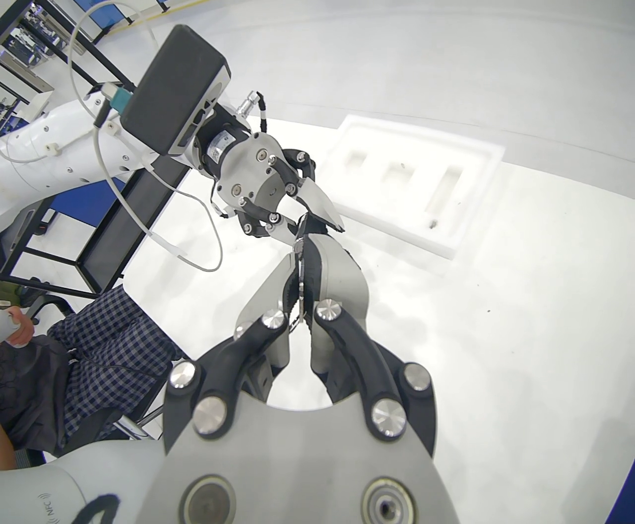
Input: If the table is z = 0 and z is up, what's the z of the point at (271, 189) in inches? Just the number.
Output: 9.6
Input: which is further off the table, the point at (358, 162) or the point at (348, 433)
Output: point at (348, 433)
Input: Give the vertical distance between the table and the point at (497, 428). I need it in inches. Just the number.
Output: 0.0
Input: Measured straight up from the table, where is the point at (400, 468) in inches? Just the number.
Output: 13.6
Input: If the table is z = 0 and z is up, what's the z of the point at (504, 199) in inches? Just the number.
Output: 0.0
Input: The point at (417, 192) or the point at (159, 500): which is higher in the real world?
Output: point at (159, 500)
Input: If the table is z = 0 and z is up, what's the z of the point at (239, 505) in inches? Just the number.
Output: 14.2
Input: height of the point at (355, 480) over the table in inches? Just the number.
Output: 13.8
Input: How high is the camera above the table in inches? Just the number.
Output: 16.3
